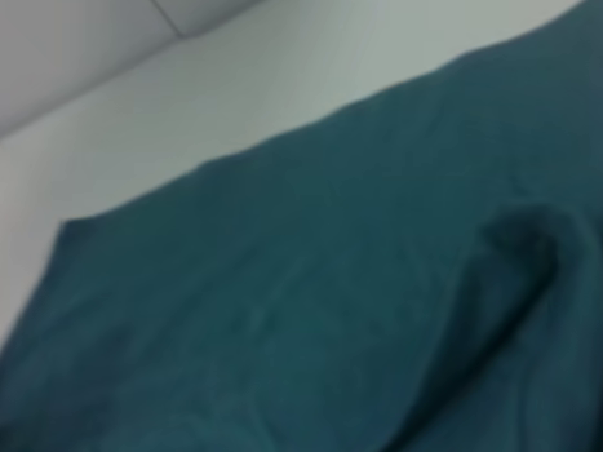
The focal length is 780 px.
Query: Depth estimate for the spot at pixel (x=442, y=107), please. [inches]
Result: Maybe 21.4 in.
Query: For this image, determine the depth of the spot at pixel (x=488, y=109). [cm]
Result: 50.9 cm.
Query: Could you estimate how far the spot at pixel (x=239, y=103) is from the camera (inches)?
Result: 30.1 in or so.
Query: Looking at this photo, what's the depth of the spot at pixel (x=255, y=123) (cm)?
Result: Approximately 70.9 cm.
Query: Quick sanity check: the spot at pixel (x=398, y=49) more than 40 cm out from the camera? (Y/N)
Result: Y.
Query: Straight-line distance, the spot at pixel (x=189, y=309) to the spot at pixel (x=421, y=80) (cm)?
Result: Approximately 24.1 cm.
